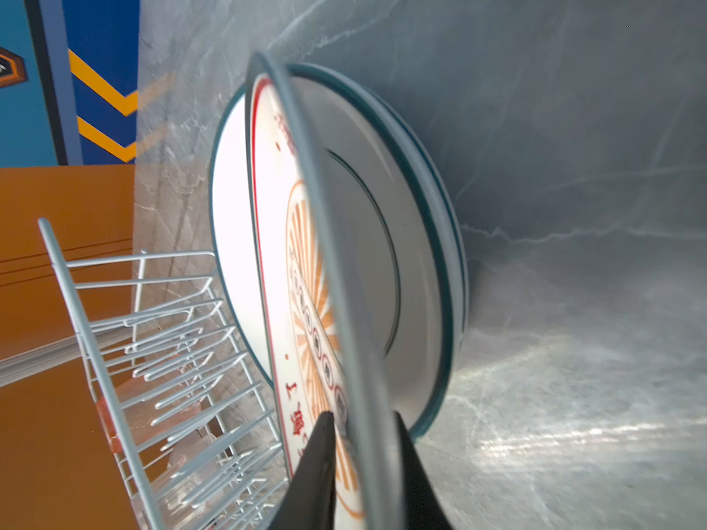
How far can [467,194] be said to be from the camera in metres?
0.118

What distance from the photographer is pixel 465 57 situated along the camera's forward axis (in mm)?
105

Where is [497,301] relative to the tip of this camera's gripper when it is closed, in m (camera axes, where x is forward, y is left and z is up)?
(0.024, -0.056, 0.034)

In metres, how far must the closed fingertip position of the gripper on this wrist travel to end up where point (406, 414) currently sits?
0.031

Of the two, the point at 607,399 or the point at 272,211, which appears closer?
the point at 607,399

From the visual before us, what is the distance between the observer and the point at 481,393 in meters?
0.136

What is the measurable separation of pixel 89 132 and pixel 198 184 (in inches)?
9.34

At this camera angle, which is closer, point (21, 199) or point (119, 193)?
point (21, 199)

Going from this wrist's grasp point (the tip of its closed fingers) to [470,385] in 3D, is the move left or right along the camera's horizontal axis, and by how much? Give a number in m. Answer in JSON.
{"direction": "right", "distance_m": 0.053}

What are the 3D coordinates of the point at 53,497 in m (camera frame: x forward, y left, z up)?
(0.695, 0.660, -0.481)

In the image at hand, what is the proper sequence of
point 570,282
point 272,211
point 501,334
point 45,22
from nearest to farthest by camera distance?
point 570,282 < point 501,334 < point 272,211 < point 45,22

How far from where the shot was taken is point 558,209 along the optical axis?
3.85 inches

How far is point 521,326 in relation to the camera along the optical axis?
11.6 centimetres

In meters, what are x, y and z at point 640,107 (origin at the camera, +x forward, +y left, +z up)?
(0.078, -0.080, 0.041)

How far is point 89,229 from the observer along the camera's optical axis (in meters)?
0.544

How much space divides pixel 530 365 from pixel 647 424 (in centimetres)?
3.6

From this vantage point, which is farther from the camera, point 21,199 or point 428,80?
point 21,199

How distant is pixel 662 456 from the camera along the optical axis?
0.313 ft

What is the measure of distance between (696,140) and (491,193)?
5.3cm

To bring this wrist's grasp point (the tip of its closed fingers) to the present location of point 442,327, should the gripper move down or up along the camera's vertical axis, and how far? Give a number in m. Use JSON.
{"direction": "up", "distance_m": 0.029}

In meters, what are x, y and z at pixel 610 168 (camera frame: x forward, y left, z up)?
(0.086, -0.078, 0.027)

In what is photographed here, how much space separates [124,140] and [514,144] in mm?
527

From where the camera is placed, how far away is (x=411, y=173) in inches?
3.62

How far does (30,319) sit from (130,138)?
1.662 feet

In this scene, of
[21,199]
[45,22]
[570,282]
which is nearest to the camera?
[570,282]

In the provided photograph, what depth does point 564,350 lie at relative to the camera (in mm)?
108

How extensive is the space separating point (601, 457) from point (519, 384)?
0.110 ft
